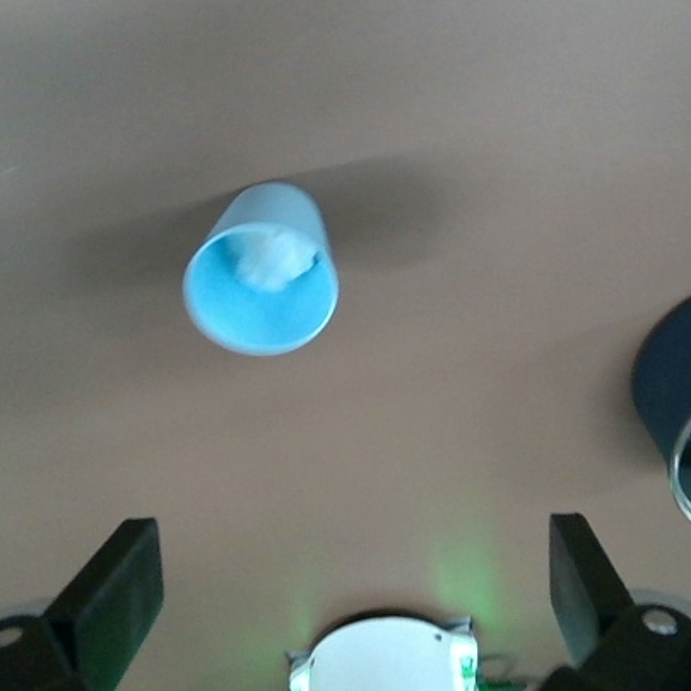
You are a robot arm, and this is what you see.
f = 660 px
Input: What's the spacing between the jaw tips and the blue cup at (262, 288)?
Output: Roughly 25.3 cm.
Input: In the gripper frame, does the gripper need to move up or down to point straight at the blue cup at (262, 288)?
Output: Up.
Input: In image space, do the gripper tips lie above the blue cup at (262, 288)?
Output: No.
